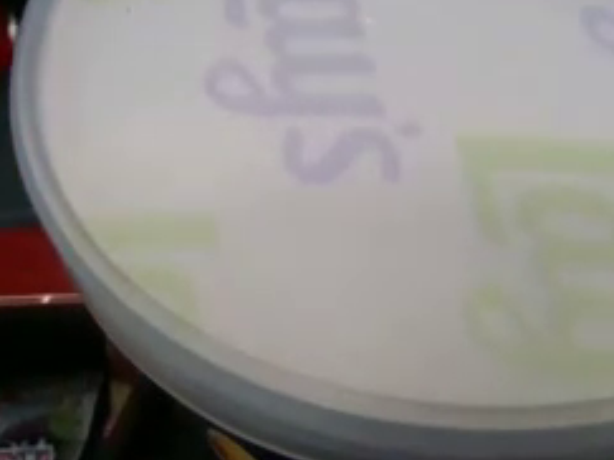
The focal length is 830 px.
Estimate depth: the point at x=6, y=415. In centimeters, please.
roughly 80.4 cm
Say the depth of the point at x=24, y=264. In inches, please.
roughly 16.0 in
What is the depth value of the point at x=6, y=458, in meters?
roughly 0.746 m
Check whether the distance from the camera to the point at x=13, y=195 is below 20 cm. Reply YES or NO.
NO
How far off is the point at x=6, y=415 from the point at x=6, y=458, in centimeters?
roughly 6.7 cm
